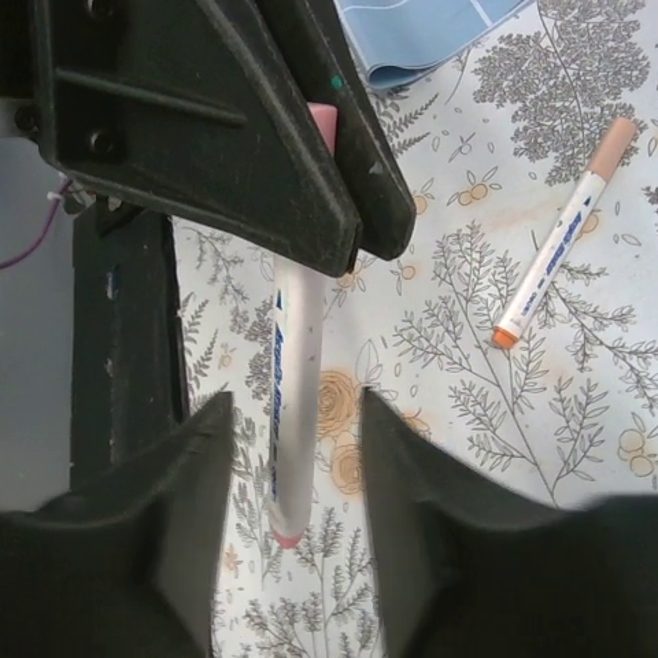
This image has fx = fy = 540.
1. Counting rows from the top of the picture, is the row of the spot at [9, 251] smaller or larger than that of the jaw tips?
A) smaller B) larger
A) smaller
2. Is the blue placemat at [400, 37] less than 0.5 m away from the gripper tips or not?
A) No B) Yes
B) Yes
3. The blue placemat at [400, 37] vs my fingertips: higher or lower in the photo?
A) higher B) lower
A) higher
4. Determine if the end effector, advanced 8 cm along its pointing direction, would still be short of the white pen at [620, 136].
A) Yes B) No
A) Yes
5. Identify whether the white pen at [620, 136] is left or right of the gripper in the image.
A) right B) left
A) right
